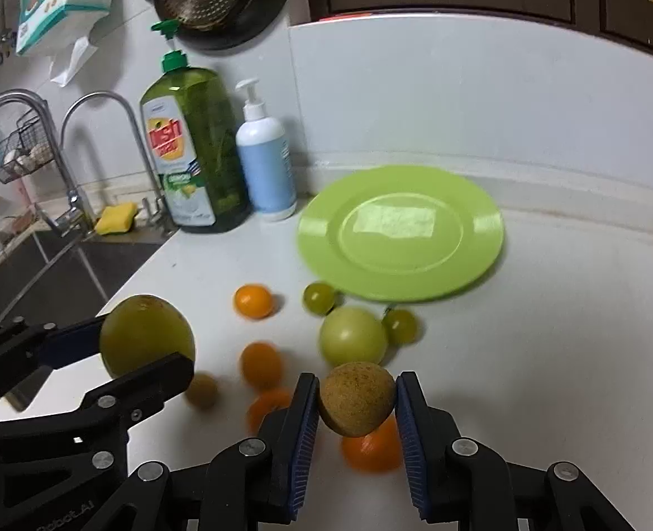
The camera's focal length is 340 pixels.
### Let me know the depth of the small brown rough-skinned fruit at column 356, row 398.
about 101 millimetres

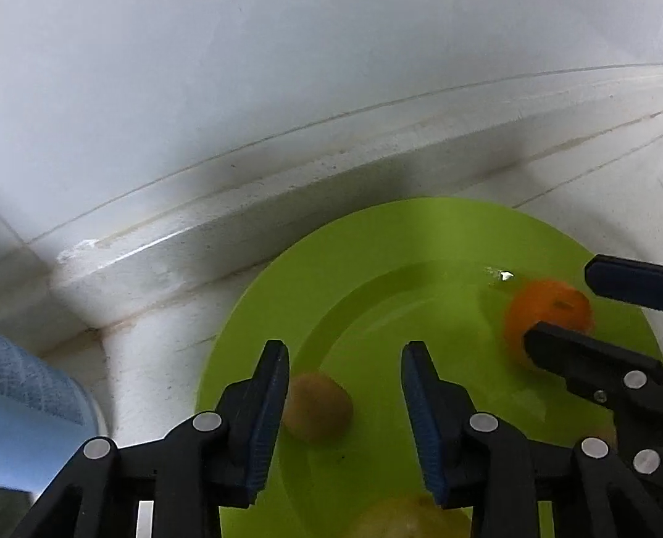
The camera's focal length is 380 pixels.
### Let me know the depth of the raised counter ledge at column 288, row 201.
about 170 millimetres

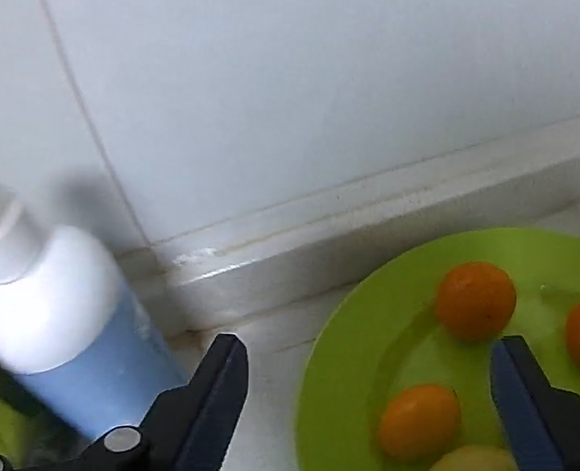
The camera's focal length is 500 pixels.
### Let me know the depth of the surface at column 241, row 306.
about 281 millimetres

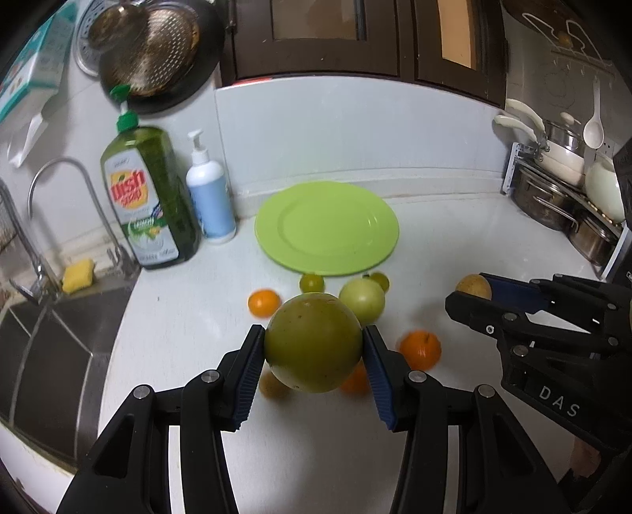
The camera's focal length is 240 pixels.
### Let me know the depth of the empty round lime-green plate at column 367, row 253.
about 325 millimetres

